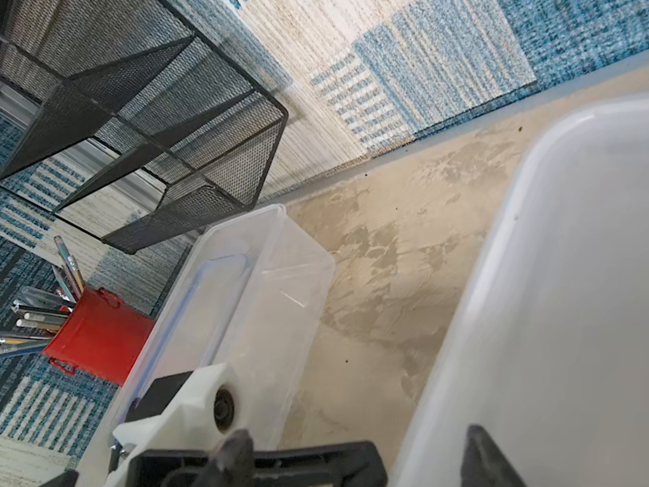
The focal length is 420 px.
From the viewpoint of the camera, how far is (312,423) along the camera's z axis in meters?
0.34

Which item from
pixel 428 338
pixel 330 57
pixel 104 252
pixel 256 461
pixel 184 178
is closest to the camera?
pixel 256 461

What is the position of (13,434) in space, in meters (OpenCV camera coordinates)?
(-0.439, 0.251, 0.647)

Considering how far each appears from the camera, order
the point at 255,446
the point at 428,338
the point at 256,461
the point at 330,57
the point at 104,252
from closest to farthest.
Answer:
the point at 256,461 < the point at 428,338 < the point at 255,446 < the point at 330,57 < the point at 104,252

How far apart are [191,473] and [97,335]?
1.669ft

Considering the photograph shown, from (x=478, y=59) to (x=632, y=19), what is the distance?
0.385ft

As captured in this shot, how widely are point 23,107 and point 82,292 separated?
0.937 ft

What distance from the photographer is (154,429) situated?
191 millimetres

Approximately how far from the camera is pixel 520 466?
8.14 inches

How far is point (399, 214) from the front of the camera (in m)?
0.39

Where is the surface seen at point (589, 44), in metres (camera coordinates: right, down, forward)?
(0.217, -0.152, 0.317)

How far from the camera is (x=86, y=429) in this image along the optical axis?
27.71 inches

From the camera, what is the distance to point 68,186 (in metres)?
0.73

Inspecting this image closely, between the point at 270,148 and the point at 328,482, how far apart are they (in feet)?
1.18

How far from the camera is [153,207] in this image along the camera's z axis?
0.77 meters

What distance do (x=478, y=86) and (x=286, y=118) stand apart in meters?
0.21

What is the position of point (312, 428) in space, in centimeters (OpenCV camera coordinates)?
(-0.7, 13.2, 33.3)

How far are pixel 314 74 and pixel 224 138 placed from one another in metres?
0.17

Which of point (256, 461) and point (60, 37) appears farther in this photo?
point (60, 37)

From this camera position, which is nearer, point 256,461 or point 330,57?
point 256,461

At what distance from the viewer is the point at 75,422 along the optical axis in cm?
69.5

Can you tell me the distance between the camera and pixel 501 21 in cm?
33.1
